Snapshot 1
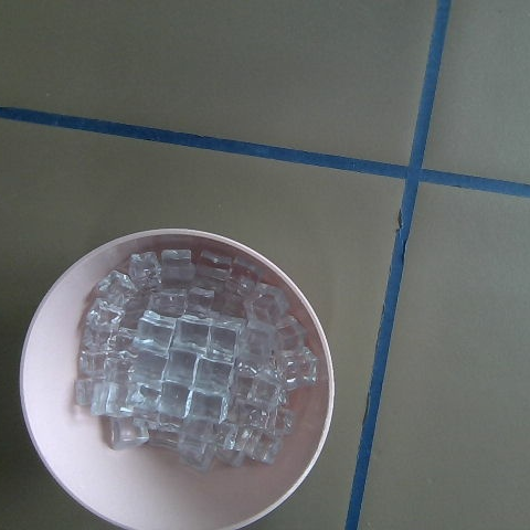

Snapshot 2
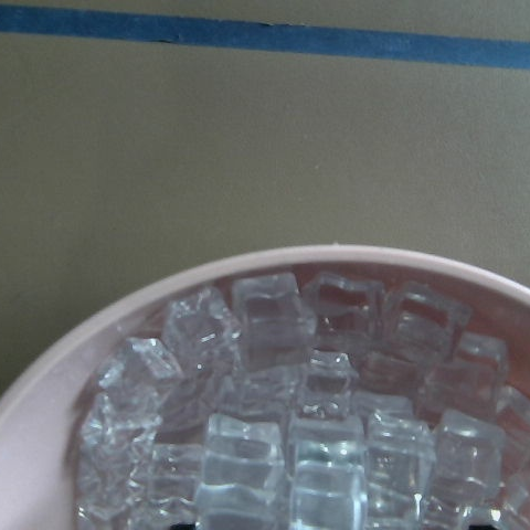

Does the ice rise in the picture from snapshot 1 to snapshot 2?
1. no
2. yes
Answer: 2
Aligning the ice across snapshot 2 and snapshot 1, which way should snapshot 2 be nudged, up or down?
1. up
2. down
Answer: 2
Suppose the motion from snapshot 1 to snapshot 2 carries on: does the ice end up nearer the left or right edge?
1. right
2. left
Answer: 1
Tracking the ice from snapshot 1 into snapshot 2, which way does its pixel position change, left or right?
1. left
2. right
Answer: 2
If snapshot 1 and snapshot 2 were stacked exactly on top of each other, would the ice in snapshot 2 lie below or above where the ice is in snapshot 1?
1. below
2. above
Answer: 2
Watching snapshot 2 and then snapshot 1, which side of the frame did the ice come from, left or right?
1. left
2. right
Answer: 2
